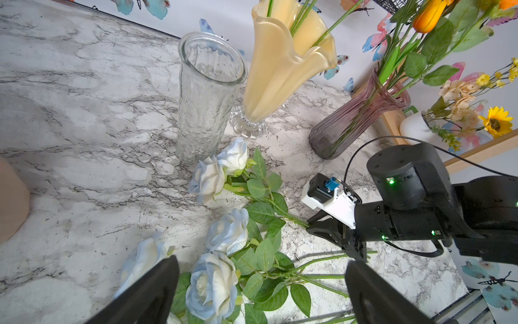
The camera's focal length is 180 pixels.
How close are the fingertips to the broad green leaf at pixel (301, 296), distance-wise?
10.2 inches.

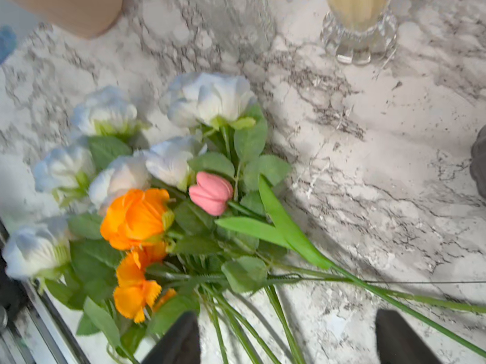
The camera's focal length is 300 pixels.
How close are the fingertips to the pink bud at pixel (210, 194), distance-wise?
8.1 inches.

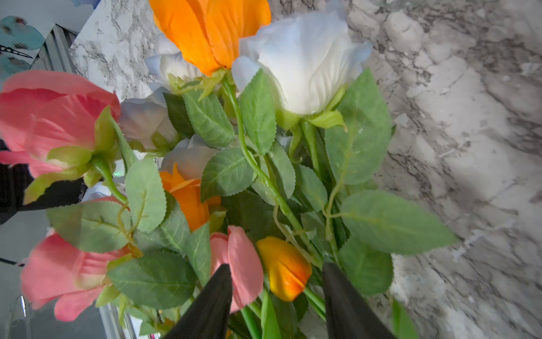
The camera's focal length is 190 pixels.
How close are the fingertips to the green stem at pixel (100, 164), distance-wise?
5.6 inches.

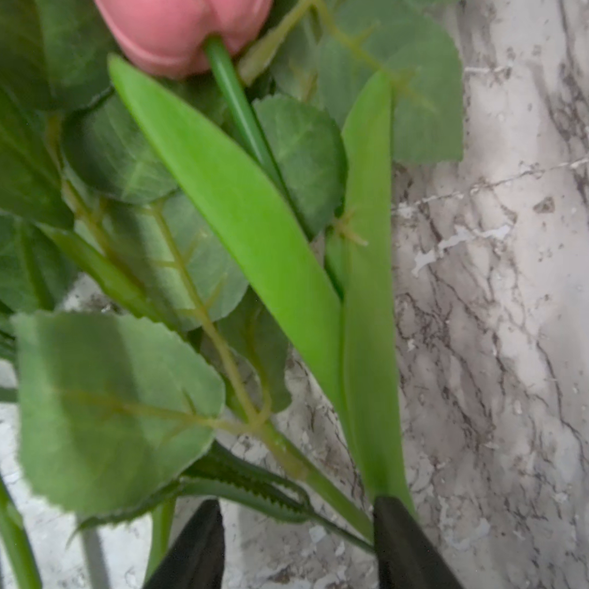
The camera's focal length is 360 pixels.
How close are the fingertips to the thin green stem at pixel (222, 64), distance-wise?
4.2 inches.

